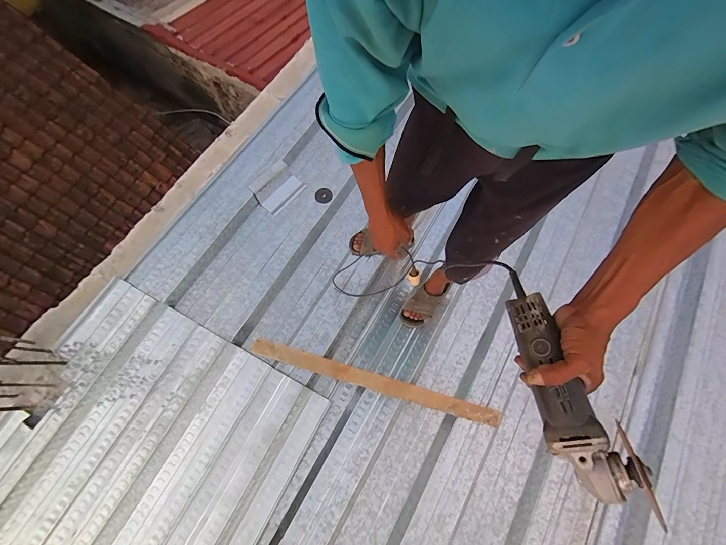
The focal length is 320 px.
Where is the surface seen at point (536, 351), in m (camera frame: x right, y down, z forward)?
(0.224, 0.102, 0.418)

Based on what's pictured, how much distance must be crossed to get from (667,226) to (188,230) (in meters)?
1.534

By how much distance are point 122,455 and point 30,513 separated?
0.375 m

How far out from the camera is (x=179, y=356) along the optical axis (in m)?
1.215

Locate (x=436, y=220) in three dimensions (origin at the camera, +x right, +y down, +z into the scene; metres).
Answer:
(0.331, -0.235, 1.469)

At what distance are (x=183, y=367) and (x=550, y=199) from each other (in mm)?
1281

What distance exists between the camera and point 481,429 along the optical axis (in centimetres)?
113.5

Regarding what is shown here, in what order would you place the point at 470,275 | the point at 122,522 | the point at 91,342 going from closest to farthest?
the point at 470,275 → the point at 122,522 → the point at 91,342

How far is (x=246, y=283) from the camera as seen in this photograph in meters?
1.326

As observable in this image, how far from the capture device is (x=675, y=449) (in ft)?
3.745

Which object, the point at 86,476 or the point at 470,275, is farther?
the point at 86,476

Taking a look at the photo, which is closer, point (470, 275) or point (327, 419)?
point (470, 275)

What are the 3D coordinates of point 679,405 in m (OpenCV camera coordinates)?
(1.195, 0.504, 1.224)

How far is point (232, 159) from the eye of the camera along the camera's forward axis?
5.334ft

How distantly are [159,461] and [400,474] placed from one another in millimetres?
849

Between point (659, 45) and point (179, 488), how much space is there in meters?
1.497

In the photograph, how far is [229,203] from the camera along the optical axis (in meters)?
1.458

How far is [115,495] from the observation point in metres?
1.084

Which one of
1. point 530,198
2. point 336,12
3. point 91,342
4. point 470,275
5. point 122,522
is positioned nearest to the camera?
point 336,12

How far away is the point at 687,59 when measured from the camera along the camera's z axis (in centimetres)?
20.4

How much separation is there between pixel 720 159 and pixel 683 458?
1348mm

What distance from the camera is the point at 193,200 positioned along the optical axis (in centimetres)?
153.7
